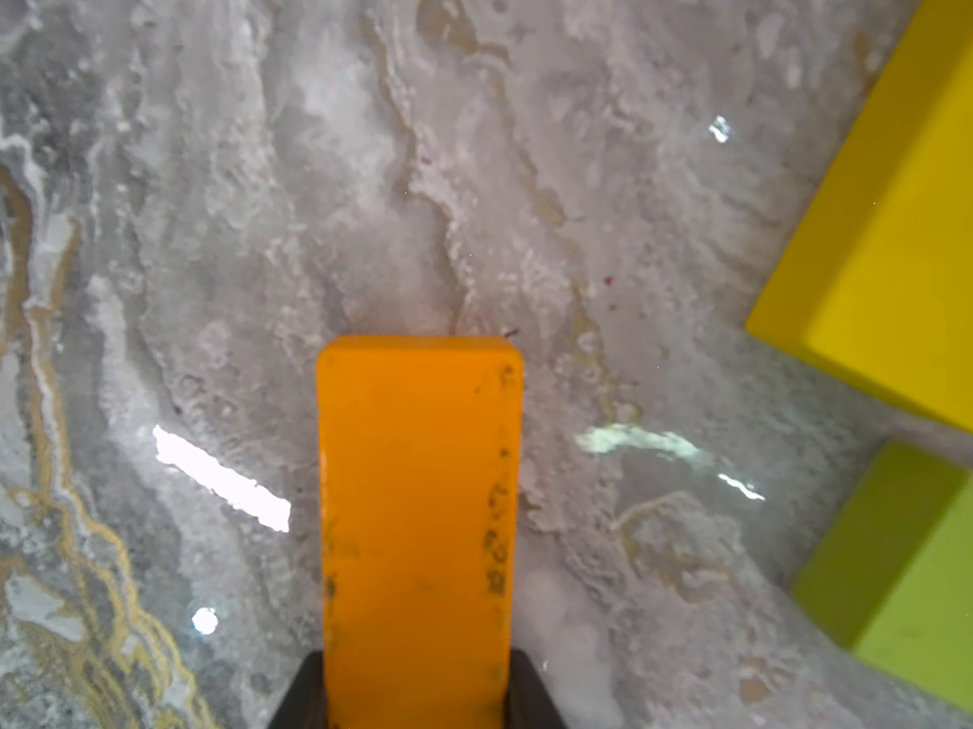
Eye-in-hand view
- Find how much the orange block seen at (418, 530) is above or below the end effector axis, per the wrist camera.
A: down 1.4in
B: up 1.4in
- B
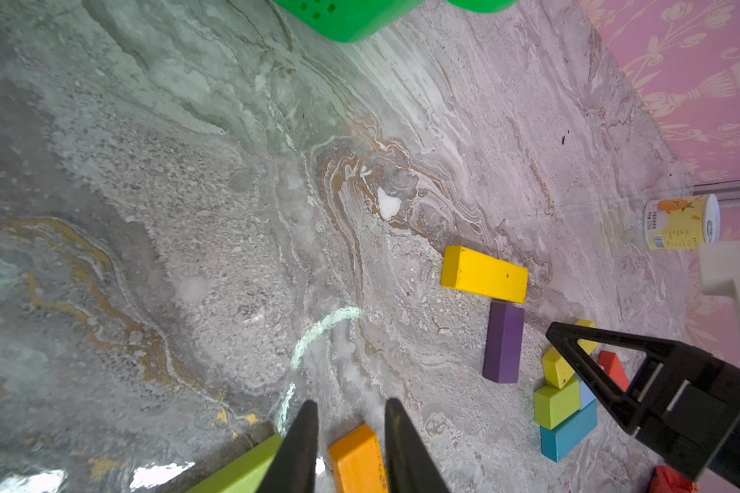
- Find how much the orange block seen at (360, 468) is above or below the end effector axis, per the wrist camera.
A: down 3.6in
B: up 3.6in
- A
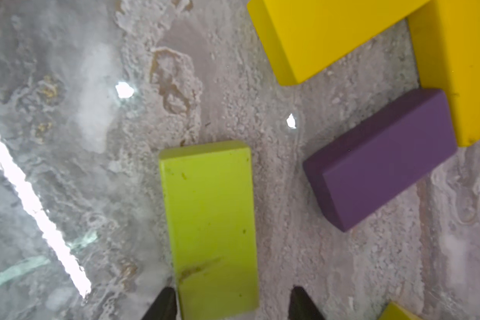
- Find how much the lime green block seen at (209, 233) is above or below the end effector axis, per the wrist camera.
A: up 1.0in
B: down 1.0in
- A
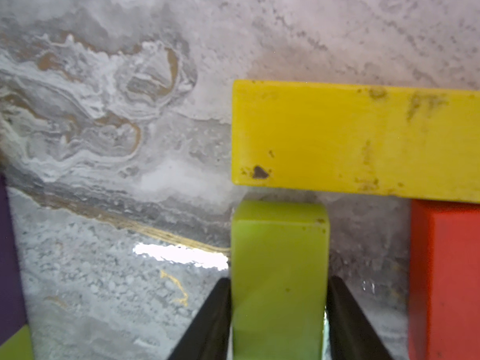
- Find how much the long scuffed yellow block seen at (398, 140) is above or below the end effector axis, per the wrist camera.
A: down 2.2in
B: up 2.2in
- B
